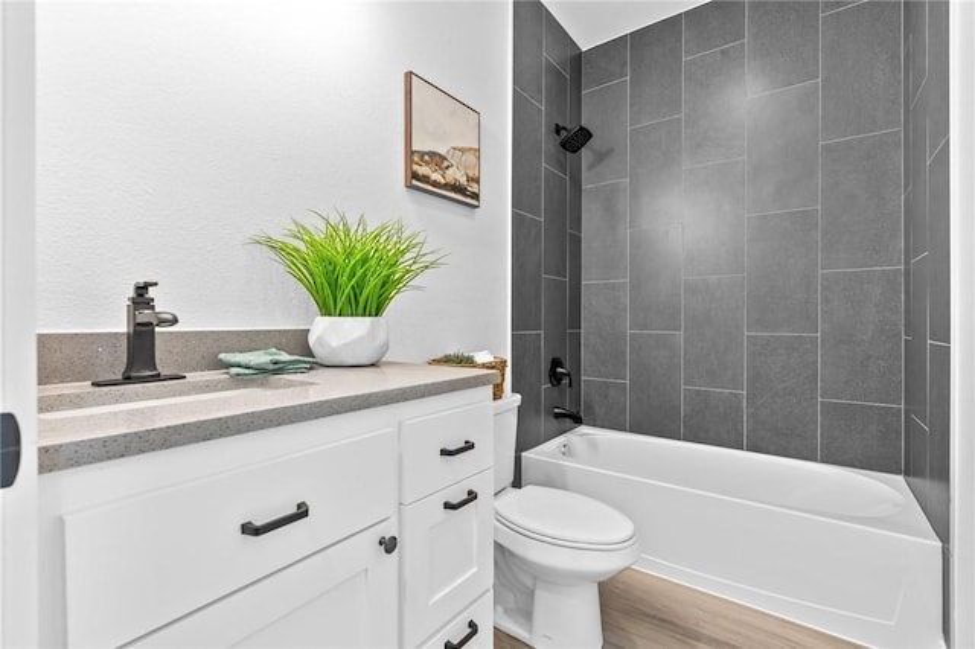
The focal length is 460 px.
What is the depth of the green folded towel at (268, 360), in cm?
107.4
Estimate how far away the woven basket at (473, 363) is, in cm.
181.3
